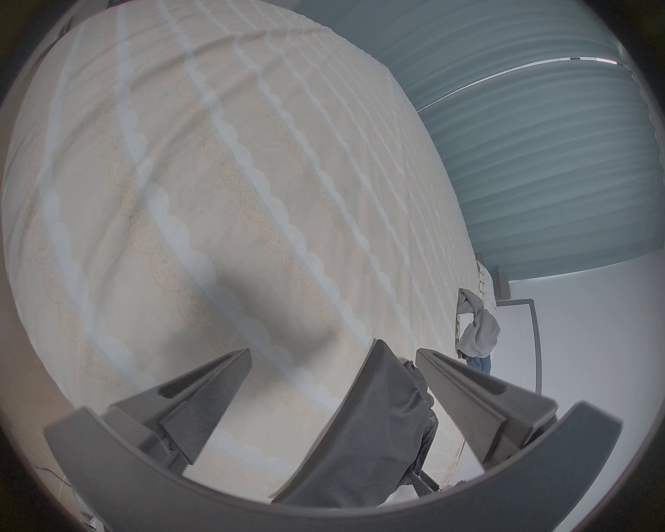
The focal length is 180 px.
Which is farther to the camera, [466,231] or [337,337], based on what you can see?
[466,231]

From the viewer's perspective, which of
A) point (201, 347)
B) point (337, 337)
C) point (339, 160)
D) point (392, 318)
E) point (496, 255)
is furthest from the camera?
point (496, 255)

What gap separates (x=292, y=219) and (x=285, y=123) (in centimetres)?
11.6

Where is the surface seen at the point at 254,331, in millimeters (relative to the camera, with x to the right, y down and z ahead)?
(-54, 46, 117)

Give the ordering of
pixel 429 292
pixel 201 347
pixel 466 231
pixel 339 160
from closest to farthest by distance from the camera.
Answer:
pixel 201 347
pixel 339 160
pixel 429 292
pixel 466 231

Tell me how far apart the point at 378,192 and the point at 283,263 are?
0.195 meters

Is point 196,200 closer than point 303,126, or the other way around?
point 196,200

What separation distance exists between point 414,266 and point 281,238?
24.8 cm

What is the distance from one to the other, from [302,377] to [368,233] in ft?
0.579

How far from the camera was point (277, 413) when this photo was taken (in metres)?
0.114

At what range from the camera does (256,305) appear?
4.79 inches

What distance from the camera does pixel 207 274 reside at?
10.2cm

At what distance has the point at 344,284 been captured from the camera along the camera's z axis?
0.184 meters

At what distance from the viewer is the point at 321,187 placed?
182 millimetres

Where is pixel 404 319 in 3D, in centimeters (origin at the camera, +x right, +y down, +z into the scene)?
(11.3, 8.1, 25.8)

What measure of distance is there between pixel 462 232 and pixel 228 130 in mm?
1097

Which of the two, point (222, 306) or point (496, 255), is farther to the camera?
point (496, 255)

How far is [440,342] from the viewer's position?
0.369 metres

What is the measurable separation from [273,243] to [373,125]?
0.338 meters

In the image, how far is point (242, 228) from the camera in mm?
123

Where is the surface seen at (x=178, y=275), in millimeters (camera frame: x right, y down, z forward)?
(-93, 5, 89)

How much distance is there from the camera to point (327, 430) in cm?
13.9

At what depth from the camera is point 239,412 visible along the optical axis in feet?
0.315
